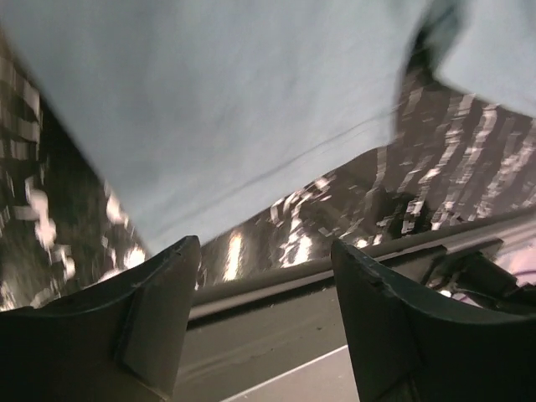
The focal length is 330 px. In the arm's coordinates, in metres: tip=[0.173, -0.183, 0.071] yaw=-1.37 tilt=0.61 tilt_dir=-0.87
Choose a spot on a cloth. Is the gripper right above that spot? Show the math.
Cloth: at (209, 106)
Where the gripper would land: (210, 185)
Gap right in the picture ≈ 0.003 m
Gap up in the picture ≈ 0.047 m
Picture right, in the arm's axes = (cos(yaw), sin(yaw)) = (cos(-1.37), sin(-1.37)) = (0.199, -0.980)
Picture up, in the arm's axes = (-sin(yaw), cos(yaw)) = (0.980, 0.199)
Move = gap right × picture right + gap up × picture up = 0.003 × (0.199, -0.980) + 0.047 × (0.980, 0.199) = (0.047, 0.006) m
New position = tip + move = (0.173, -0.183) + (0.047, 0.006) = (0.220, -0.177) m
Distance to move = √(0.047² + 0.006²) = 0.047 m
Lined up (within 0.02 m)? 0.047 ≥ 0.02, so no
